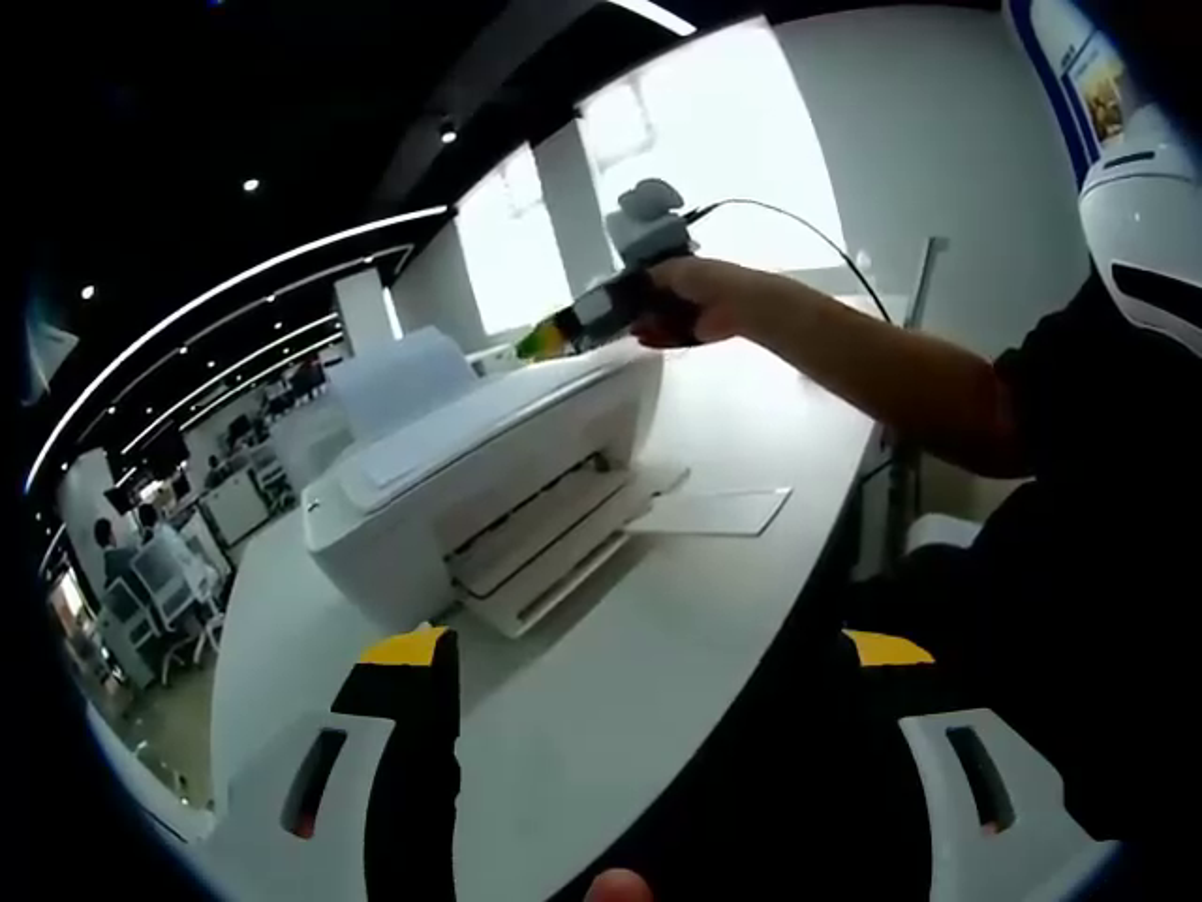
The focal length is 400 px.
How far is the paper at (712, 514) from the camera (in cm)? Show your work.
Real span: about 13.4 cm
Edge pixels: (638, 517), (775, 512)
Apparent span = sqrt((775 - 638)^2 + (517 - 512)^2) = 137 px
Distance = focal length * real span / apparent span = 400 * 13.4 / 137 = 39.1 cm
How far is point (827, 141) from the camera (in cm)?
141.4
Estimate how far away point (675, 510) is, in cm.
40.8
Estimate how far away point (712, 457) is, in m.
0.497
